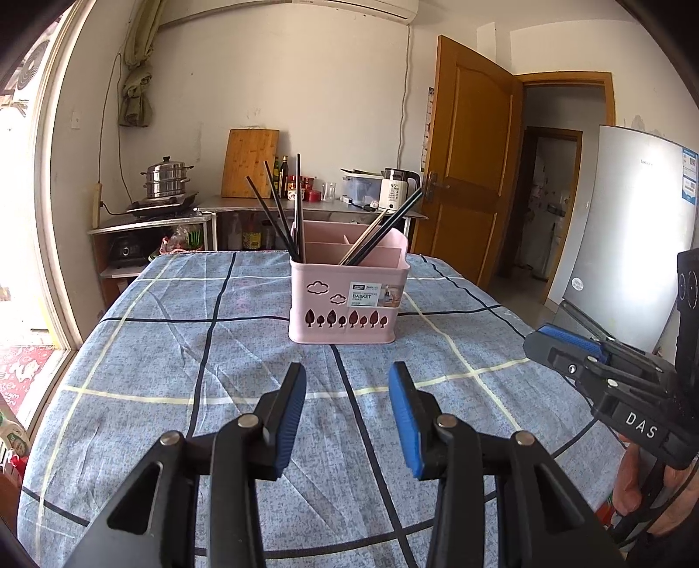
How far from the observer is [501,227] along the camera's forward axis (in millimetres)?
1690

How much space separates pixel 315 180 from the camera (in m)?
1.560

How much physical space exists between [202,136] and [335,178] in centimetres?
90.4

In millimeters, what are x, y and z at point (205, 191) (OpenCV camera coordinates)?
(-859, -669, 1398)

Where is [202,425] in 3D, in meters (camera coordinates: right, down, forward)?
(-0.133, 0.116, 0.204)

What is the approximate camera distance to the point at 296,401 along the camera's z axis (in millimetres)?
98

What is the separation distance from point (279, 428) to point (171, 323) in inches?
13.56

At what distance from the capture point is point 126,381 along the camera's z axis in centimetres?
22.0

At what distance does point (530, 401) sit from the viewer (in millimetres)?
264

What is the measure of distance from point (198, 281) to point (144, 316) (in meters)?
0.145

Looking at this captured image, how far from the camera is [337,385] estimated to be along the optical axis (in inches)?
11.10

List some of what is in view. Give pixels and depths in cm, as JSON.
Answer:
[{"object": "checked tablecloth", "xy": [174, 349], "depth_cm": 28.4}]

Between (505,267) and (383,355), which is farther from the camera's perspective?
(505,267)

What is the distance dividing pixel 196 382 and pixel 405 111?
1920 millimetres

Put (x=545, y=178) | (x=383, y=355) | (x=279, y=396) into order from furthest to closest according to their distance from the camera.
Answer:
(x=545, y=178) → (x=383, y=355) → (x=279, y=396)

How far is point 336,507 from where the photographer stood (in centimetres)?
15.9

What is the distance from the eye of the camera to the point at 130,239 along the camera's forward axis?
107.0 cm
